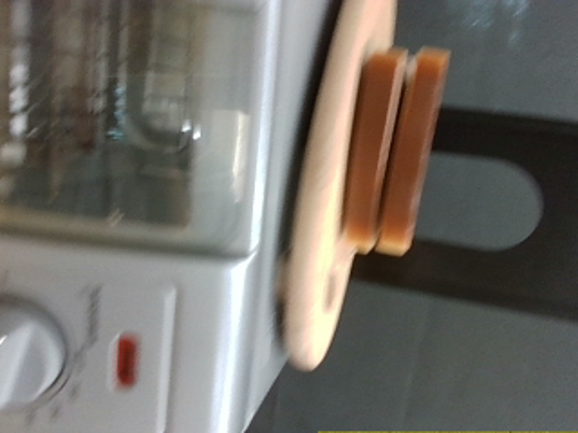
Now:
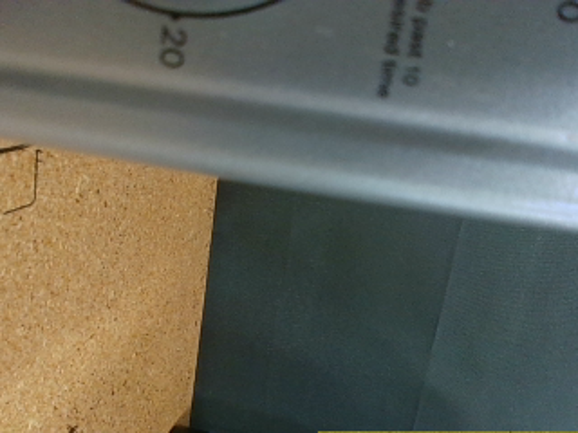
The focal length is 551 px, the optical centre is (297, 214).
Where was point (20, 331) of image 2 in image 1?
out of view
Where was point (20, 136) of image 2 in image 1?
out of view
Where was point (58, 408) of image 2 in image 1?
out of view
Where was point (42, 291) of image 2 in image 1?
out of view
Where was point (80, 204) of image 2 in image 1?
out of view
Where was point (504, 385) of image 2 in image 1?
out of view
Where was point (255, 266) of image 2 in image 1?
hidden
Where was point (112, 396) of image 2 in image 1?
out of view
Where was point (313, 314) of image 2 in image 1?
hidden
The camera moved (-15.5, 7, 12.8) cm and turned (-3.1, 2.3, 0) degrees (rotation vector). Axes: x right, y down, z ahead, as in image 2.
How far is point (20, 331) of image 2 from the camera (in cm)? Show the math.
In image 1: out of view, so can't triangulate
Depth by eye ≈ 23.4 cm
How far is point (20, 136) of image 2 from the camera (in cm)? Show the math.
In image 1: out of view, so can't triangulate
Depth by eye ≈ 6.7 cm
